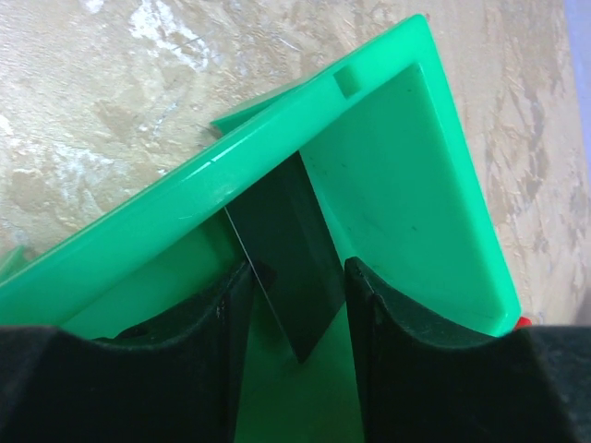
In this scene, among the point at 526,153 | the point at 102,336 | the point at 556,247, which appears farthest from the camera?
the point at 556,247

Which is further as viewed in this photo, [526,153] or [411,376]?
[526,153]

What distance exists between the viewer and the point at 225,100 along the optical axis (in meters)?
0.150

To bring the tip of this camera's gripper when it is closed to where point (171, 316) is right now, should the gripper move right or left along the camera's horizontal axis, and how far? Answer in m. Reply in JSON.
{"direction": "left", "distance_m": 0.030}

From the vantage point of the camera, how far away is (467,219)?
11.7 centimetres

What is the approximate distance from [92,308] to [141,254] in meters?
0.073

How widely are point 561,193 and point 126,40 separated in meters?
0.368

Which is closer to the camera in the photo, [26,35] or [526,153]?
[26,35]

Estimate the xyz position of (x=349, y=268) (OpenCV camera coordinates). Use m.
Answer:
(0.018, 0.015, 0.135)

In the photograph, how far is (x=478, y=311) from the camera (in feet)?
0.463

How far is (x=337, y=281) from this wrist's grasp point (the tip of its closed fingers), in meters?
0.023

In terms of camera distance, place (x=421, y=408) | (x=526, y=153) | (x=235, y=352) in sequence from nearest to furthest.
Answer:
(x=421, y=408) → (x=235, y=352) → (x=526, y=153)

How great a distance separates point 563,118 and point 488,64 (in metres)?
0.128

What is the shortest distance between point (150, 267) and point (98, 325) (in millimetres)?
26

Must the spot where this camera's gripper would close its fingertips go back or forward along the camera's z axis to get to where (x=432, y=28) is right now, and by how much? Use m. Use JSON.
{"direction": "forward", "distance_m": 0.068}

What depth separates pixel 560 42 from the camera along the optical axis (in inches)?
12.19

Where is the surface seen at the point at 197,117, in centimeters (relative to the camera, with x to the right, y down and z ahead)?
(-4.2, -4.3, 14.4)

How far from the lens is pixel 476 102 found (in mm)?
248

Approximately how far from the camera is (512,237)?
0.288m

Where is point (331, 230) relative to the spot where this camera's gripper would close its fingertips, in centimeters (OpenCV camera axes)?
(1.5, -1.4, 1.9)

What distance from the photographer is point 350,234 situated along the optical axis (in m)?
0.172

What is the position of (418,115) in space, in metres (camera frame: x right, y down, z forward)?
(0.033, -0.031, 0.103)

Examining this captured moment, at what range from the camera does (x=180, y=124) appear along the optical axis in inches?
5.55

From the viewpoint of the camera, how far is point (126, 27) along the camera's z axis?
0.420 feet

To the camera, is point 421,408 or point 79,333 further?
point 79,333

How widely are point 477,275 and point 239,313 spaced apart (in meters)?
0.085

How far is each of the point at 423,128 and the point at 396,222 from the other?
0.046m
